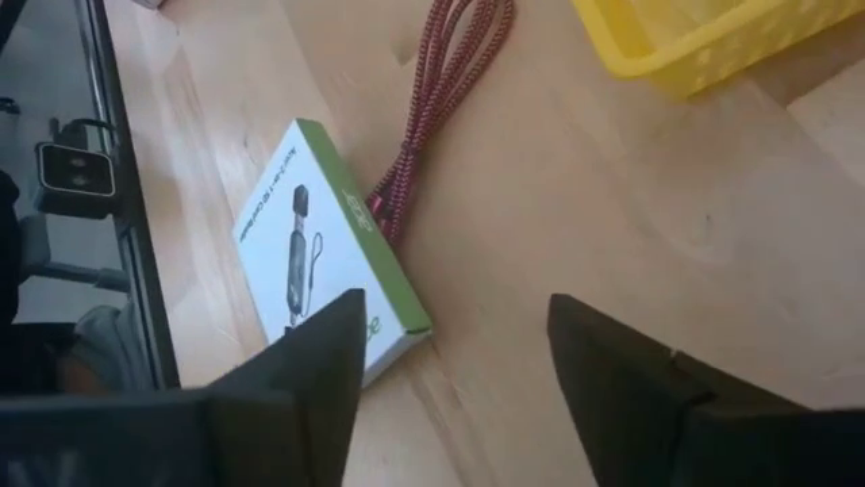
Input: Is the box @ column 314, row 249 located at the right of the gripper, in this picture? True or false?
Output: false
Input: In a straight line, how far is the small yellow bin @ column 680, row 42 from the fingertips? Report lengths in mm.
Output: The small yellow bin @ column 680, row 42 lies roughly 77 millimetres from the fingertips.
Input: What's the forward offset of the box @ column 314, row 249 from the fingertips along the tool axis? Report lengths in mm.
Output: Looking down the gripper's axis, the fingertips are behind the box @ column 314, row 249 by 81 millimetres.
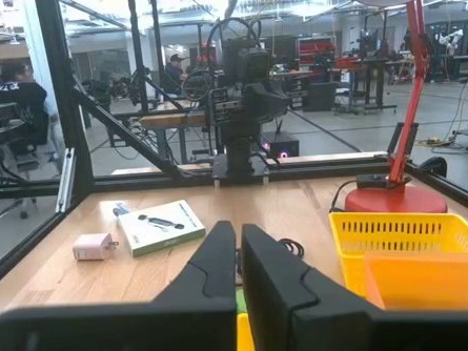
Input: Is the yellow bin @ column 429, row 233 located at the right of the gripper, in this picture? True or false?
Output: true
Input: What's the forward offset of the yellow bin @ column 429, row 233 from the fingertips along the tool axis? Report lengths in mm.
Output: Looking down the gripper's axis, the fingertips are behind the yellow bin @ column 429, row 233 by 282 millimetres.
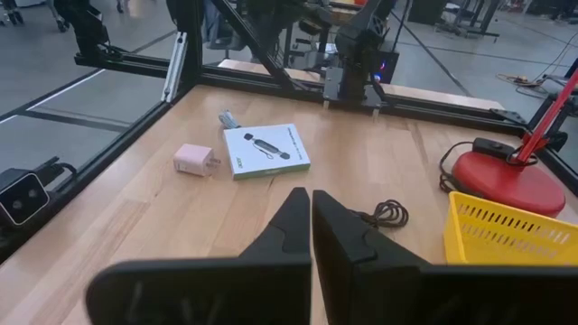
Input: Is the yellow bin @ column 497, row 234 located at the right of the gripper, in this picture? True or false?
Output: true
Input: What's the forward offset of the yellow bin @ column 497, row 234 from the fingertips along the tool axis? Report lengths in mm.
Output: Looking down the gripper's axis, the fingertips are behind the yellow bin @ column 497, row 234 by 208 millimetres.
